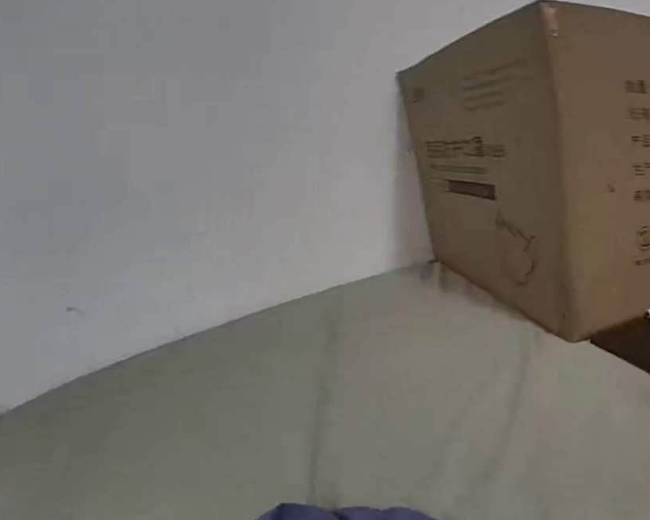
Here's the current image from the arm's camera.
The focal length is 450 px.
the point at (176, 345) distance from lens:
1049 mm
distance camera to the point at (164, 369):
913 mm
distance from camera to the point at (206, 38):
986 mm
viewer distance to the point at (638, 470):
322 mm
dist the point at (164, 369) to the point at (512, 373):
705 mm
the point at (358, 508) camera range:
365 mm
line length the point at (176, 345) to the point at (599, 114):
979 mm
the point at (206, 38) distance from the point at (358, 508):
1026 mm
